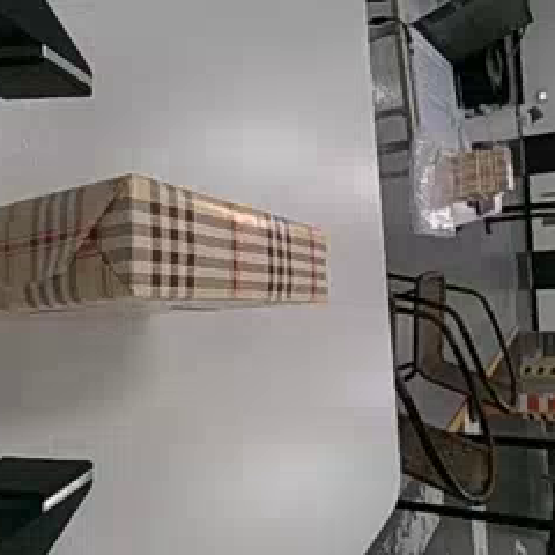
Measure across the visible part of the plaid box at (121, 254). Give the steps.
Real size ~ 2.9 cm
Endpoints: (118, 179), (123, 299)
Apparent size = sqrt((123 - 118)**2 + (299 - 179)**2) = 120 px
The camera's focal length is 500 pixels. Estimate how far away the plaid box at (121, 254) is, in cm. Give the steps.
Depth = focal length * real size / apparent size = 500 * 2.9 / 120 = 12.1 cm
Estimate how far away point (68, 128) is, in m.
0.224
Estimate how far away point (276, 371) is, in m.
0.366
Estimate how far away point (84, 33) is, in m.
0.234
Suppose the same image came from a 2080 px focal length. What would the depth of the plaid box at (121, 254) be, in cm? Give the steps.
Depth = focal length * real size / apparent size = 2080 * 2.9 / 120 = 50.3 cm
